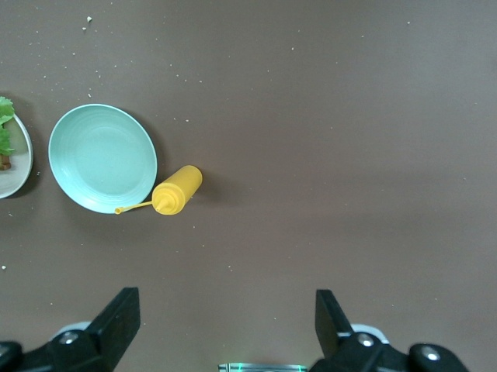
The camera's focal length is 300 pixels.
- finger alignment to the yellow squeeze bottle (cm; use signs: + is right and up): (-9, 2)
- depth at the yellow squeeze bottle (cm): 41
